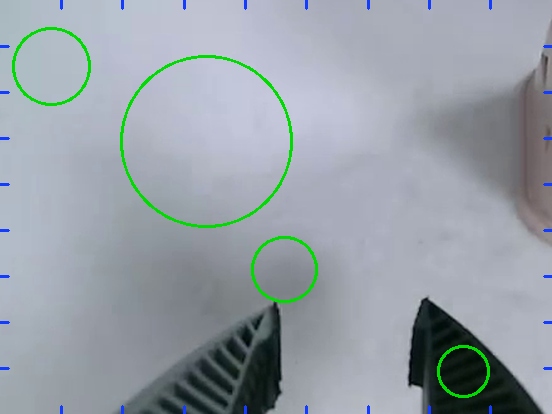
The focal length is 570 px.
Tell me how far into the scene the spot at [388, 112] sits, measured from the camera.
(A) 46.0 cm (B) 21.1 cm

B

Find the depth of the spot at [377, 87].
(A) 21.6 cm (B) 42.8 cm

A

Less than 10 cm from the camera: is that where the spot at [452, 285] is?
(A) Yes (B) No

B

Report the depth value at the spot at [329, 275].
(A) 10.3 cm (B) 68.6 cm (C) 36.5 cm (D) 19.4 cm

D

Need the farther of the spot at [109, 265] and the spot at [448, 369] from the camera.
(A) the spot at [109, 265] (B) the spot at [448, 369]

A

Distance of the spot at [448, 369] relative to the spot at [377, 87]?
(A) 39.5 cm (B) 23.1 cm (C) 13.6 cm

C

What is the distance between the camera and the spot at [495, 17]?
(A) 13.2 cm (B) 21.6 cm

B

